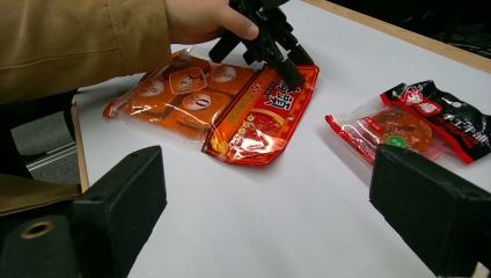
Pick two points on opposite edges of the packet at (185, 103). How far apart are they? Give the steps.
Real size ≈ 25.0 cm
Endpoints: (123, 96), (300, 117)
Apparent size = sqrt((300 - 123)^2 + (117 - 96)^2) = 178 px
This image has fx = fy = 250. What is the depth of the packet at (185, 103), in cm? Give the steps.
Depth = focal length * real size / apparent size = 250 * 25.0 / 178 = 35.1 cm
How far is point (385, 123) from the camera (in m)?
0.27
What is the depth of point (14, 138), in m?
1.36
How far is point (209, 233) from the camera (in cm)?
22.6
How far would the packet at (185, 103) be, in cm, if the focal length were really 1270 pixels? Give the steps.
Depth = focal length * real size / apparent size = 1270 * 25.0 / 178 = 178.4 cm
